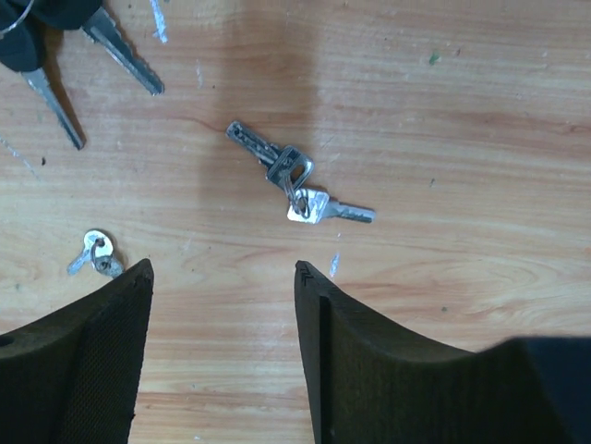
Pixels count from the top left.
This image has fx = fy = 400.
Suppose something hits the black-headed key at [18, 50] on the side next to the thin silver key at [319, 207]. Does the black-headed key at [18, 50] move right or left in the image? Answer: left
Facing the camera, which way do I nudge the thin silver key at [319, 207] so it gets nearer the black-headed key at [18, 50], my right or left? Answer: right
